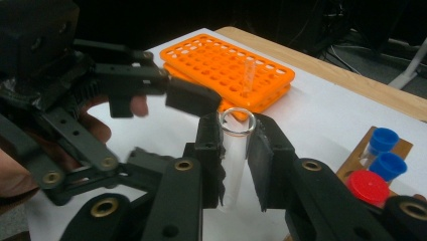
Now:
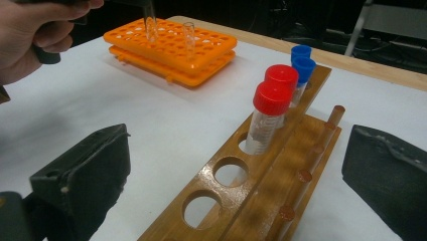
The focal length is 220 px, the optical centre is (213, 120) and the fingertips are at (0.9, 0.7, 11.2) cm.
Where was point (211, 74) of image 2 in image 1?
[263, 109]
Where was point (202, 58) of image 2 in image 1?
[259, 94]
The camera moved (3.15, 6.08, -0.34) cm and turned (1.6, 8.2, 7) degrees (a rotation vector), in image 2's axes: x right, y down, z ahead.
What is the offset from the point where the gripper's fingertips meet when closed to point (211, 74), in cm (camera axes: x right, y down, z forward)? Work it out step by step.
Match in image 1: (263, 109)
Lens distortion: small
Without the rotation = (263, 109) rotated by (-1.6, -8.2, -7) degrees = (229, 111)
Disparity in y = 111 − 74 = 37 px
Pixels from centre = 111 − 120 = -9 px
Depth = (focal length × move down − pixels from centre × move ahead) / disparity = (220 × 6.08 − (-9) × (-0.34)) / 37 = (1337.6 − 3.06) / 37 = 1334.54 / 37 = 36.1 cm
Right of the camera = (x − centre x) × depth / focal length = (211 − 213) × 36.1 / 220 = -0.3 cm
Down from the camera = (y − centre y) × depth / focal length = (74 − 120) × 36.1 / 220 = -7.5 cm
Offset = (right, down, depth) − fingertips = (-0.3, -7.5, 36.1) − (0.9, 0.7, 11.2) = (-1.2, -8.2, 24.9) cm
If I closed now, would that point be between the fingertips? no
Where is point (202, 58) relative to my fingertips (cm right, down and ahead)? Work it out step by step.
Match in image 1: (259, 94)
Lens distortion: small
Without the rotation = (259, 94) rotated by (-1.6, -8.2, -7) degrees = (224, 97)
Disparity in y = 97 − 58 = 39 px
Pixels from centre = 97 − 120 = -23 px
Depth = (focal length × move down − pixels from centre × move ahead) / disparity = (220 × 6.08 − (-23) × (-0.34)) / 39 = (1337.6 − 7.82) / 39 = 1329.78 / 39 = 34.1 cm
Right of the camera = (x − centre x) × depth / focal length = (202 − 213) × 34.1 / 220 = -1.7 cm
Down from the camera = (y − centre y) × depth / focal length = (58 − 120) × 34.1 / 220 = -9.6 cm
Offset = (right, down, depth) − fingertips = (-1.7, -9.6, 34.1) − (0.9, 0.7, 11.2) = (-2.6, -10.3, 22.9) cm
If I closed now, would that point be between the fingertips? no
